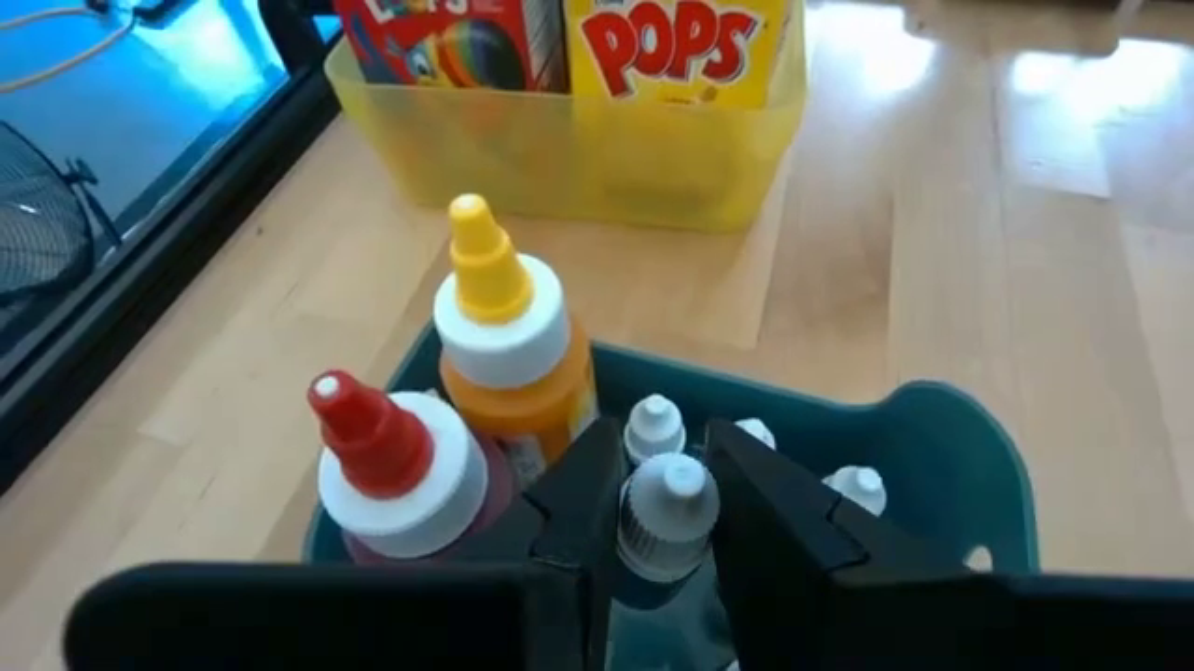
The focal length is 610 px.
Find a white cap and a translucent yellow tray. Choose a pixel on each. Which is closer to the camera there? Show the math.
White cap: pixel (668, 491), depth: about 8.7 cm
Translucent yellow tray: pixel (648, 164), depth: about 24.1 cm
Depths: 8.7 < 24.1
Answer: white cap
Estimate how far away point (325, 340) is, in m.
0.241
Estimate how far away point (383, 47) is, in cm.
22.6
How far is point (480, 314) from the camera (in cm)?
11.8
